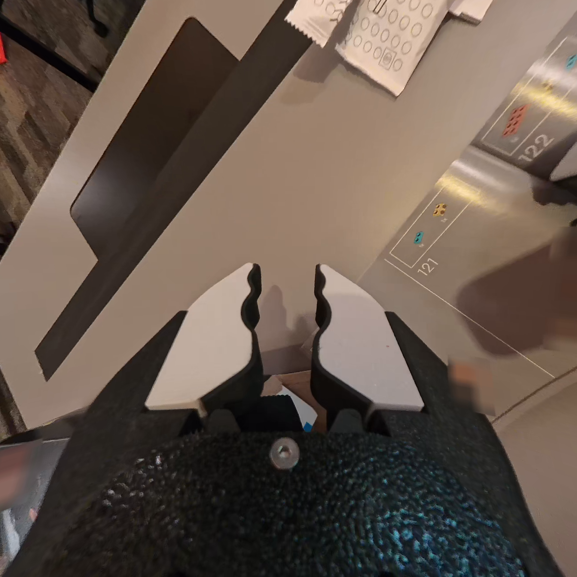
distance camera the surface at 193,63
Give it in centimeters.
23.2 cm
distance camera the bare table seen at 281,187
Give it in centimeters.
20.4 cm
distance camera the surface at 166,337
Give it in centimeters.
8.0 cm
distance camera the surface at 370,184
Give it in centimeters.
17.9 cm
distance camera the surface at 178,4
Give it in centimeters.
23.6 cm
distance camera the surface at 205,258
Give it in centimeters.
23.2 cm
